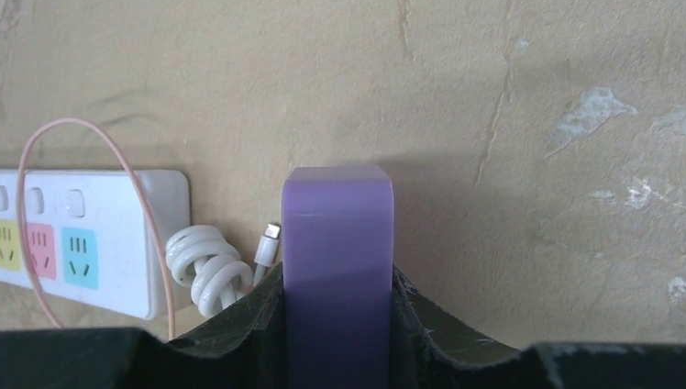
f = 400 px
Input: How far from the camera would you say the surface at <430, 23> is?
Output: 15.9 centimetres
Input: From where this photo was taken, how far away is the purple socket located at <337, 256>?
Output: 10.9 centimetres
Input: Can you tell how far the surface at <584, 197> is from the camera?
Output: 13.9 centimetres
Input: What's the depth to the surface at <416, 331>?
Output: 8.2 centimetres
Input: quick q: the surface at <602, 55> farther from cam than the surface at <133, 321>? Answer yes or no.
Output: no
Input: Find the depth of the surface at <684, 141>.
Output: 12.5 centimetres
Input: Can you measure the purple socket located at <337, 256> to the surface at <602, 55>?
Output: 11.2 centimetres
